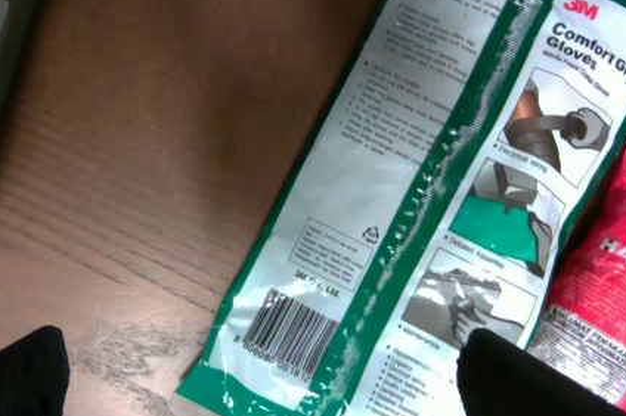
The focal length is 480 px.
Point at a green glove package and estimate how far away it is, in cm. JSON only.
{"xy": [530, 21], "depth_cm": 22.1}
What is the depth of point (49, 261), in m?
0.231
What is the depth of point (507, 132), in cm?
21.9
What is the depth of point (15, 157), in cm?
23.0
